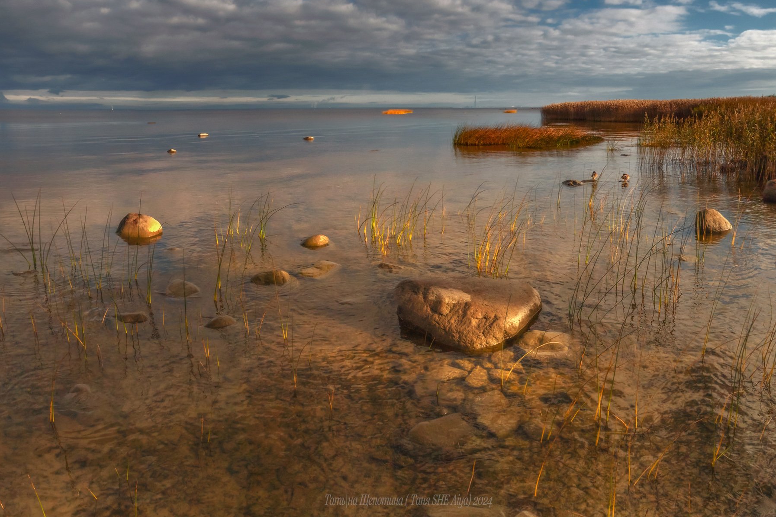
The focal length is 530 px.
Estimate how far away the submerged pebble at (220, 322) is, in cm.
601.6
